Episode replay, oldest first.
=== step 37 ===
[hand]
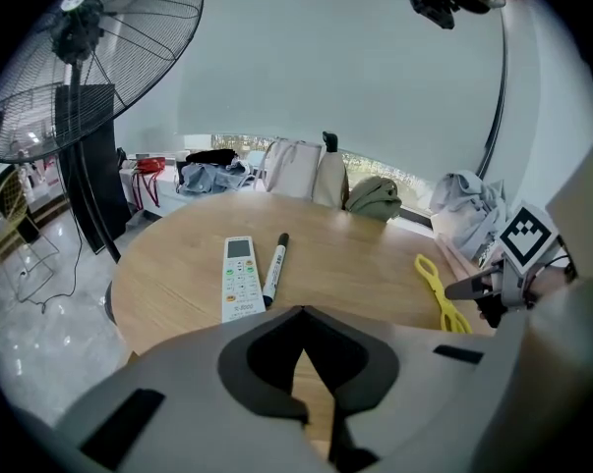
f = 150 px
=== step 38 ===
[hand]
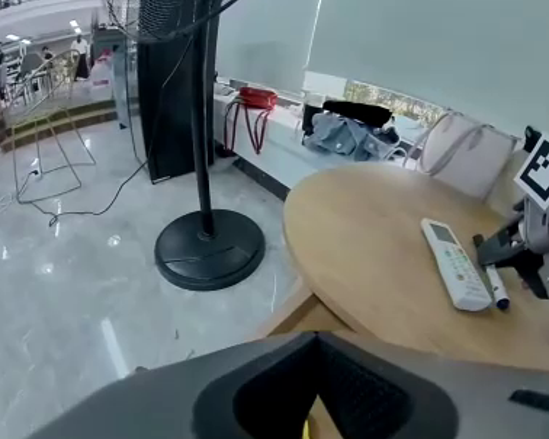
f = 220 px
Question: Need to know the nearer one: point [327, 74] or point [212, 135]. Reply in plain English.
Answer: Point [327, 74], I think.

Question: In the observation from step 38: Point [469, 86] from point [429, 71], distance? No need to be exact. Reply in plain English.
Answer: ~15 centimeters

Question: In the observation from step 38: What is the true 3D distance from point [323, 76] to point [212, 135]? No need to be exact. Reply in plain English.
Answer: I'd say 72 centimeters.

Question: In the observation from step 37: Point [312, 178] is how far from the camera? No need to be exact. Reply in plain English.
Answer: Somewhere near 46 centimeters.

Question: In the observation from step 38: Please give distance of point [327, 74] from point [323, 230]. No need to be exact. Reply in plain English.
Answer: That's roughly 91 centimeters.

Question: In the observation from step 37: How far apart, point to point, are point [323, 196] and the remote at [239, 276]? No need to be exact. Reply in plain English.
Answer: The distance is about 40 centimeters.

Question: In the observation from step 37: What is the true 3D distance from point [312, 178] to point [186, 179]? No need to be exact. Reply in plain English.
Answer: 58 centimeters

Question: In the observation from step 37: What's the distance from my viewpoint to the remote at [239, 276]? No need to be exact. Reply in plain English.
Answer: The camera is 17 centimeters from the remote at [239, 276].

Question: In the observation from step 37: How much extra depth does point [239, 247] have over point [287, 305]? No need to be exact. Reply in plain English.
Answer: Around 5 centimeters, I think.

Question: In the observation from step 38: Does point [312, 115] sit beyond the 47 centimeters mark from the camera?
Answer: Yes

